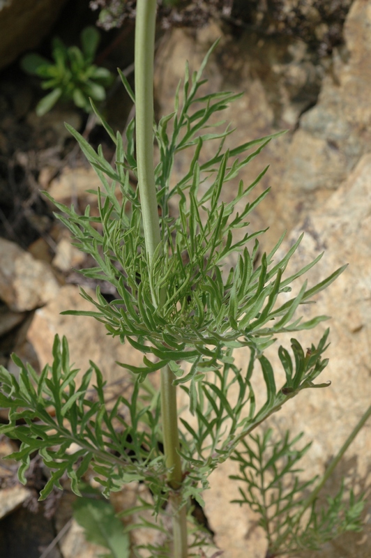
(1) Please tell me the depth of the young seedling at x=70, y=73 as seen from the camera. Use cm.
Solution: 61.8
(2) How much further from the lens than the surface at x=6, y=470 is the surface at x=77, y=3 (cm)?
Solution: 14.3
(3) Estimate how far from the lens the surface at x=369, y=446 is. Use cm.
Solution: 46.5
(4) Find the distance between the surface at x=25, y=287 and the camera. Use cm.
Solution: 58.9
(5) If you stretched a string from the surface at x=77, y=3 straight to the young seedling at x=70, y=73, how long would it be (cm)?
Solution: 7.5
